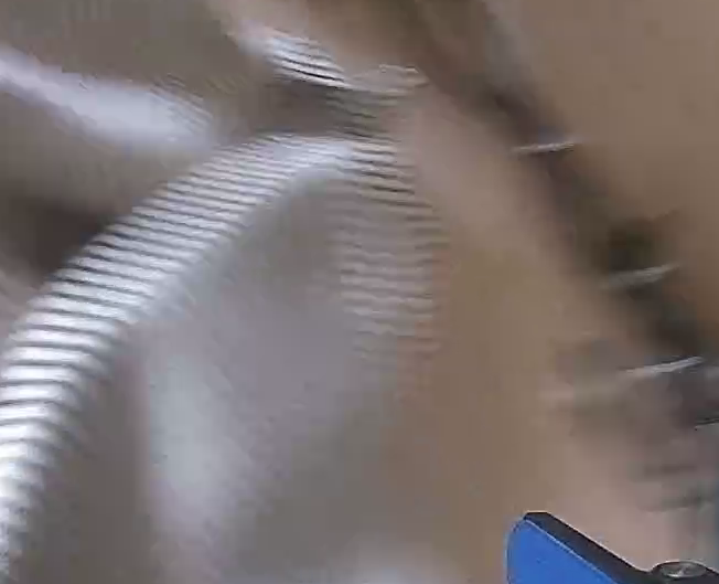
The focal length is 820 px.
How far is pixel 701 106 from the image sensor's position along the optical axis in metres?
0.368

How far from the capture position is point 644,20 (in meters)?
0.349

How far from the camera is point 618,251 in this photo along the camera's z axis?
383 millimetres

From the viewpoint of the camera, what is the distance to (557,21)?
35.8cm

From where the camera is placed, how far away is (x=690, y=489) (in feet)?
0.991

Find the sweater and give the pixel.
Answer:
(193, 263)

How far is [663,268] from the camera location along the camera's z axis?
0.382 metres

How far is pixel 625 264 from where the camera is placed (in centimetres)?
38.0

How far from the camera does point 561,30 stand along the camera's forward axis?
361mm
